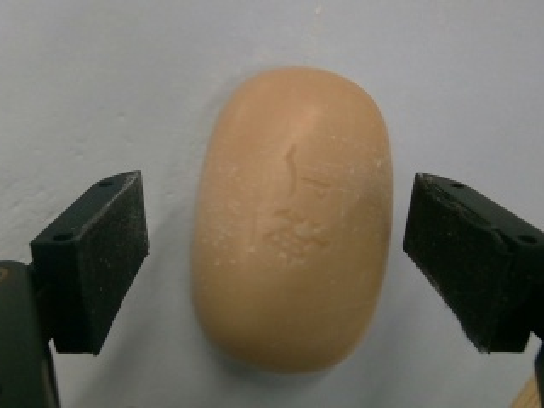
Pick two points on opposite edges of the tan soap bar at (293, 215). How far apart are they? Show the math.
Physical size: about 9.1 cm
Edge pixels: (276, 371), (310, 69)
Size in pixels = sqrt((310 - 276)^2 + (371 - 69)^2) = 304 px
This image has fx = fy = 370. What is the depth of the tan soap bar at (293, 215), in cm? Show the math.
Distance from the camera = focal length * physical size / size in pixels = 370 * 9.1 / 304 = 11.1 cm
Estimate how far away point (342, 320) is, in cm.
10.2
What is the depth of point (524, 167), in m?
0.135
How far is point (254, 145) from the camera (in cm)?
10.7
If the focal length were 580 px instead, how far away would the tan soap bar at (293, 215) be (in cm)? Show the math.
Distance from the camera = focal length * physical size / size in pixels = 580 * 9.1 / 304 = 17.4 cm
